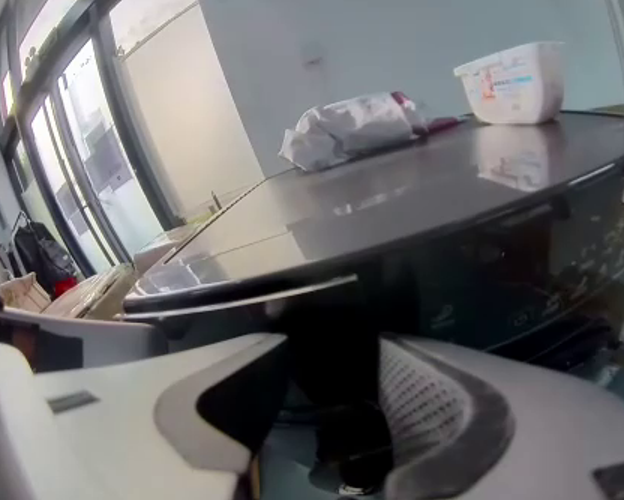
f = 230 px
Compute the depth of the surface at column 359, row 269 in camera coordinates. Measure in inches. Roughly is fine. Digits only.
4

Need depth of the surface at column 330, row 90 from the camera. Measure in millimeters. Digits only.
770

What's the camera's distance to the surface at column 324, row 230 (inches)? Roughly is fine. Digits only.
5

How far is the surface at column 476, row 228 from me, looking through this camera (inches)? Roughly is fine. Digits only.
4

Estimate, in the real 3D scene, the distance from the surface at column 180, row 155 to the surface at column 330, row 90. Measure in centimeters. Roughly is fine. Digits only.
108

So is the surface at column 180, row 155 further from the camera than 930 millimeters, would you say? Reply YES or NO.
YES

